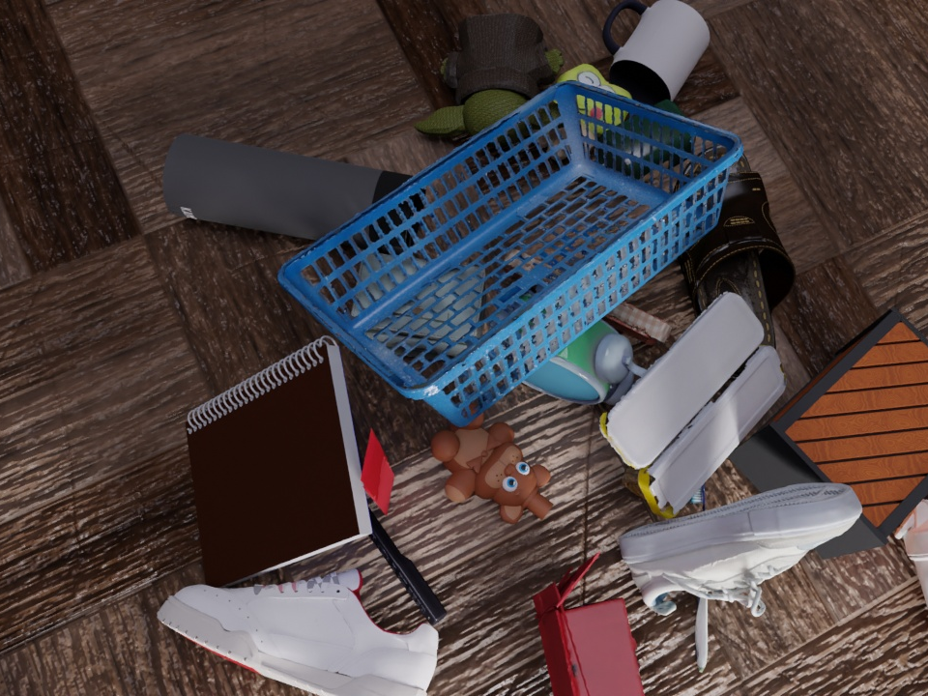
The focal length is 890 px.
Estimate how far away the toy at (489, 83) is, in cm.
96.6
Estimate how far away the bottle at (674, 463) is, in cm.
87.3
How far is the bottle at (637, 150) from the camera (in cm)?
96.6
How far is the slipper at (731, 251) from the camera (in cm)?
93.5
